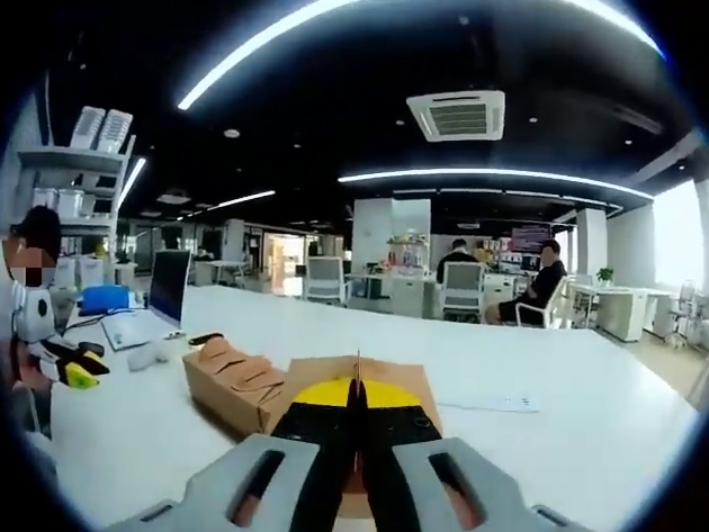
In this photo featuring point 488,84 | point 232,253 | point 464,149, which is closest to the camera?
point 488,84

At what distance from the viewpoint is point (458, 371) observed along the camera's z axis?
47.2 cm

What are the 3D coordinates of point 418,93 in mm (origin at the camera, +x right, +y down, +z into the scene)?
(579, -1582, 1707)

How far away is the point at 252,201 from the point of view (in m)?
4.767

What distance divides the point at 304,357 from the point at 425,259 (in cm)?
356.1

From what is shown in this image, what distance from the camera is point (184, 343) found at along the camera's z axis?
0.511 m

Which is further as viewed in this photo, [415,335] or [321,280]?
[321,280]

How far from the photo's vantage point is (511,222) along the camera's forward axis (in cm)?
467.0

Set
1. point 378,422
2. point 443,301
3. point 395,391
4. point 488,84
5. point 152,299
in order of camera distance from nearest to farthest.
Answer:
point 378,422 → point 395,391 → point 152,299 → point 488,84 → point 443,301

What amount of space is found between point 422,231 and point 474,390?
373.5 centimetres

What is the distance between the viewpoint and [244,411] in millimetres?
230

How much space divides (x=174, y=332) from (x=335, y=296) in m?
2.258

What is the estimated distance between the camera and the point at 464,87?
1.452m

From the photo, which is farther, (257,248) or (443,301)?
(257,248)

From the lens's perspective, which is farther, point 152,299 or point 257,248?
point 257,248

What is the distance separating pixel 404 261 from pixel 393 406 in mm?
3880

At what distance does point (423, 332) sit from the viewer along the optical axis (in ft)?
2.605

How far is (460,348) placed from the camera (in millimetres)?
622

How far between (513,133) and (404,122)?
1369 mm

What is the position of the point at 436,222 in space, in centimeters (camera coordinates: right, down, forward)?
(186.2, -100.7, 516.0)

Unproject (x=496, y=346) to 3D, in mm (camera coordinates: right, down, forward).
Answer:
(434, 247, 602)

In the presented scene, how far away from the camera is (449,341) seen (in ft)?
2.243

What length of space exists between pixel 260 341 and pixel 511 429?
64.9 cm
